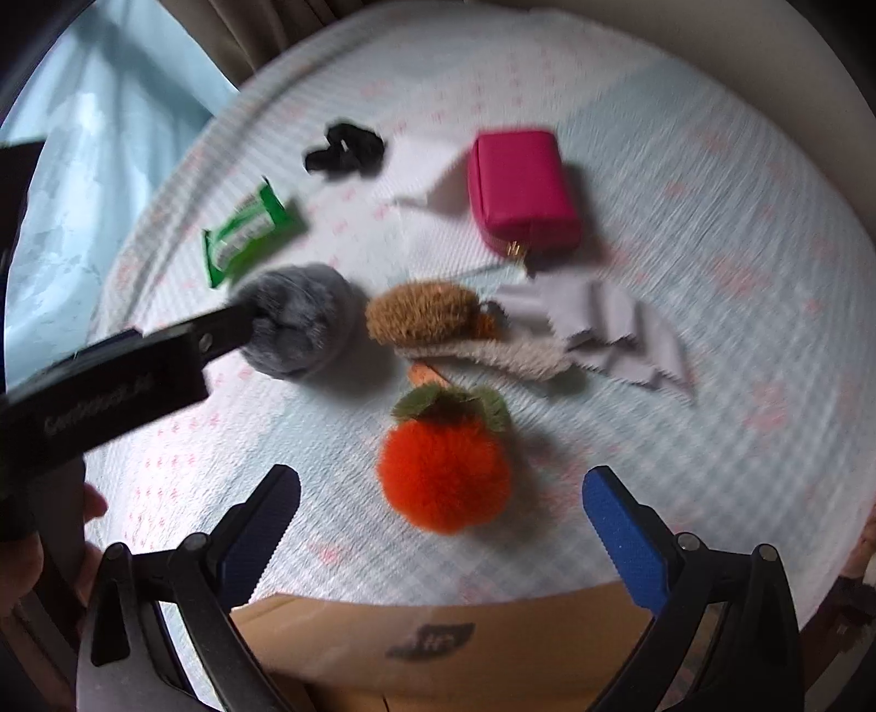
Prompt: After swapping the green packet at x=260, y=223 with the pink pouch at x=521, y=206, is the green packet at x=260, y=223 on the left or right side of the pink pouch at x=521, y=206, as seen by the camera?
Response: Right.

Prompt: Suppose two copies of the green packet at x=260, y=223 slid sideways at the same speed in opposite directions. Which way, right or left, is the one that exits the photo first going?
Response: Left.

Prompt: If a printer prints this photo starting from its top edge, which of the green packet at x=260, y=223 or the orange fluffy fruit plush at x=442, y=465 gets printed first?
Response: The green packet.

